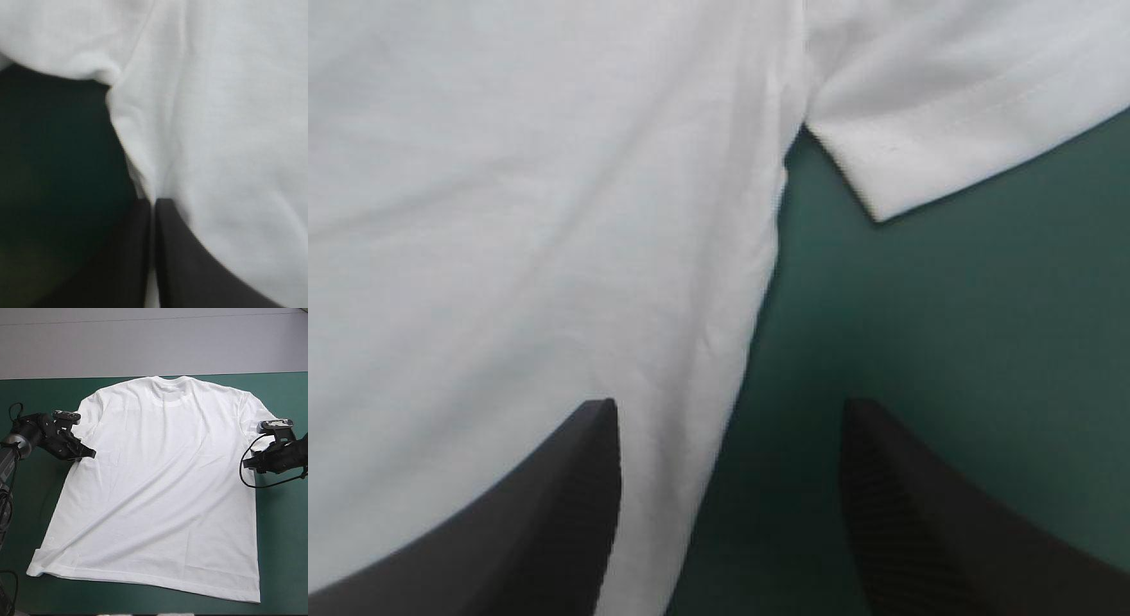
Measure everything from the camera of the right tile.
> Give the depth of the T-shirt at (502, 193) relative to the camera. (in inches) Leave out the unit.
6.7
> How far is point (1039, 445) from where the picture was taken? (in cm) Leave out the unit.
14.9
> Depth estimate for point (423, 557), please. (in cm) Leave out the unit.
7.1
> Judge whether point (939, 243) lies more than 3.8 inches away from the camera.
yes
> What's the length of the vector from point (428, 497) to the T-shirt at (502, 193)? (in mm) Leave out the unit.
81
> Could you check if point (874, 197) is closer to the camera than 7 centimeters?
no
